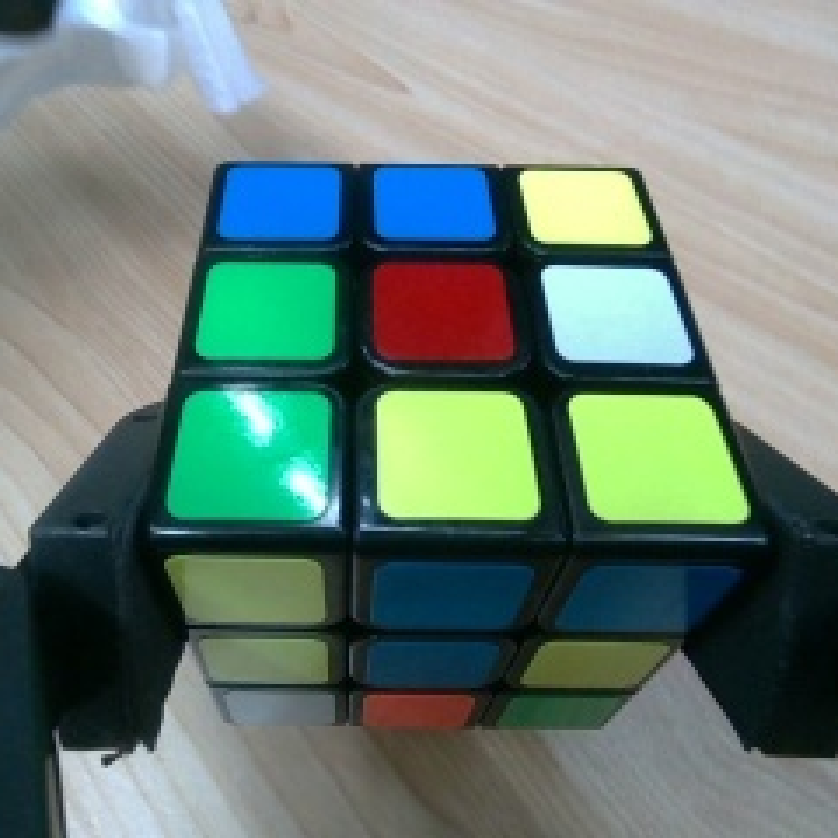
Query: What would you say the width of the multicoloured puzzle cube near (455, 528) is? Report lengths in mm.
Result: approximately 50 millimetres
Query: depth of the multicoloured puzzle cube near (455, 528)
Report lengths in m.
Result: approximately 0.062 metres
